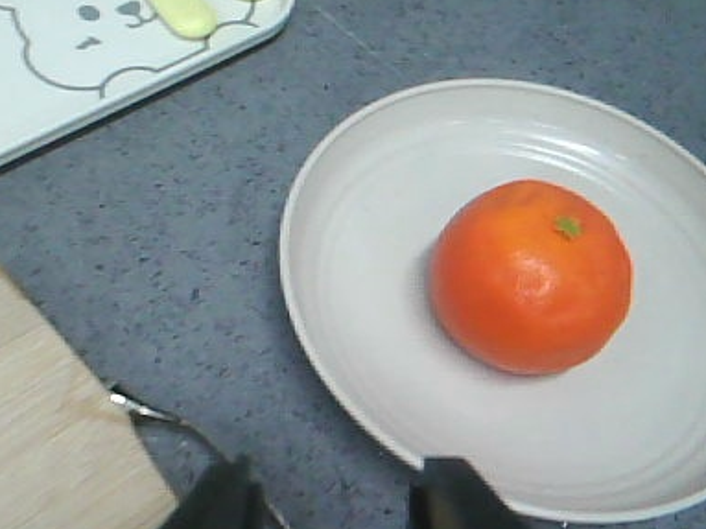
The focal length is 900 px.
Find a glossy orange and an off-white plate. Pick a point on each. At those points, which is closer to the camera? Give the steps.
Glossy orange: at (529, 264), depth ≈ 30.8 cm
Off-white plate: at (644, 430), depth ≈ 34.3 cm
Comparison: 30.8 < 34.3
Closer: glossy orange
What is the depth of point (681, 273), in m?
0.386
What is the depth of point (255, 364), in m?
0.335
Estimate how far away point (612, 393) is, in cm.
35.1
